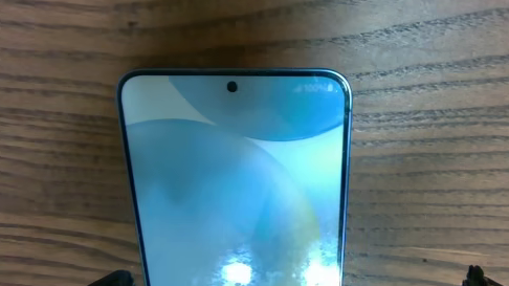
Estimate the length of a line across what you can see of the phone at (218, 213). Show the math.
True size ≈ 7.4 cm
Edges: (135, 213), (345, 213)
Size in the image = 345 − 135 = 210 px
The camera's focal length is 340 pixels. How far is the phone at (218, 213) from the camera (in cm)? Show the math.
Depth = focal length × true size ÷ size in the image = 340 × 7.4 ÷ 210 = 12.0 cm
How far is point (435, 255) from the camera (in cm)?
13.8
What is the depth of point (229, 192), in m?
0.118
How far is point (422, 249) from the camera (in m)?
0.137
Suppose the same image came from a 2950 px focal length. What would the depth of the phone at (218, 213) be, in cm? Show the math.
Depth = focal length × true size ÷ size in the image = 2950 × 7.4 ÷ 210 = 104.0 cm
